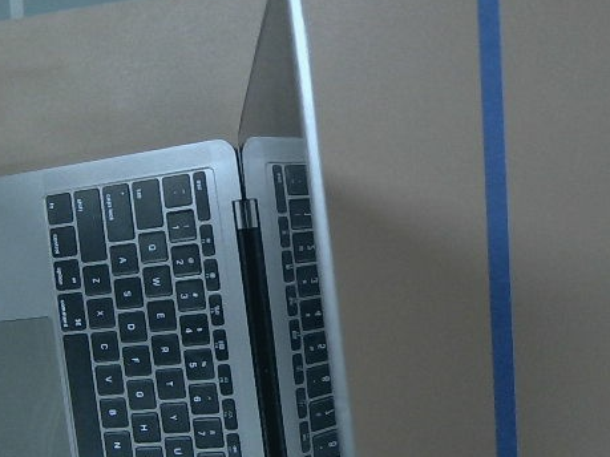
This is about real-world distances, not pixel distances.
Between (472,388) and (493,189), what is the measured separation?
10.2 cm

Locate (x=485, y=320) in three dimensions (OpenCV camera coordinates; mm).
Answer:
(91, 47, 307)

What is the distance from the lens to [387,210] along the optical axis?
32.2 cm

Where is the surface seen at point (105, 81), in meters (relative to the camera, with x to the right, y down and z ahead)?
(-0.115, -0.084, 0.364)

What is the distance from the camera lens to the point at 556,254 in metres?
0.30

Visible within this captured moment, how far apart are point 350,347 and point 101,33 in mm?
229

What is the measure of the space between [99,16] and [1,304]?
179 mm

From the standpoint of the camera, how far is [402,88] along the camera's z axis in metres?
0.32

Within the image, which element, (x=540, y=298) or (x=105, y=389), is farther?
(x=105, y=389)

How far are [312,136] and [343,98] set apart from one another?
21.4cm

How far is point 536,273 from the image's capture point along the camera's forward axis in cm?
30.1

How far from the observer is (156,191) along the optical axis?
1.132ft

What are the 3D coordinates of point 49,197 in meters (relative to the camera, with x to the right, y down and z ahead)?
(-0.148, -0.018, 0.364)

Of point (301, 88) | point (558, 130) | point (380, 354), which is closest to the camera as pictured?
point (301, 88)

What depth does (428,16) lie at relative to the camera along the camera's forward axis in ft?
1.04

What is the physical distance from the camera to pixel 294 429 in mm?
325

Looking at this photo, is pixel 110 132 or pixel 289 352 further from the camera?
pixel 110 132

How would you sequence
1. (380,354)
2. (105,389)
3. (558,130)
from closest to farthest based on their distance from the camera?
(558,130) < (380,354) < (105,389)

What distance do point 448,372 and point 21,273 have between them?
0.25 meters

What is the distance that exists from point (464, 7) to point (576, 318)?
0.16 meters

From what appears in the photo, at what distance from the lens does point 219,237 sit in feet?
1.10

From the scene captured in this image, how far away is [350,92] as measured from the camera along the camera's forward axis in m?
0.33

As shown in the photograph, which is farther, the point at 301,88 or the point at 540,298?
the point at 540,298
